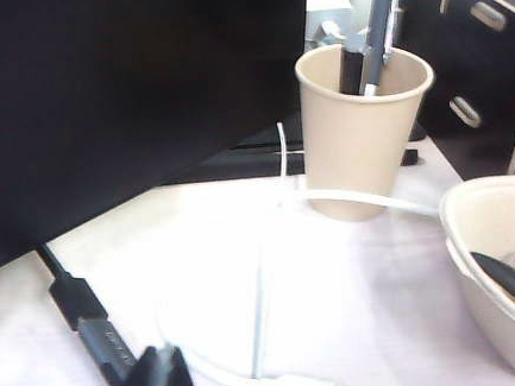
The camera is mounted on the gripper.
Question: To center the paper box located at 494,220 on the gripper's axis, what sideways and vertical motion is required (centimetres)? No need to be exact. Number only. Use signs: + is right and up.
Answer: (16, -10)

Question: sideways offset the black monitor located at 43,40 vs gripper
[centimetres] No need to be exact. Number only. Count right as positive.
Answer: -6

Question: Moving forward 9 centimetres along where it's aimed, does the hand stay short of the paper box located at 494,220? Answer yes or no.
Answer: yes

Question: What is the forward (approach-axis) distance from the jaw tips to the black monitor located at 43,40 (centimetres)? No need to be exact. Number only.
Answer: 14

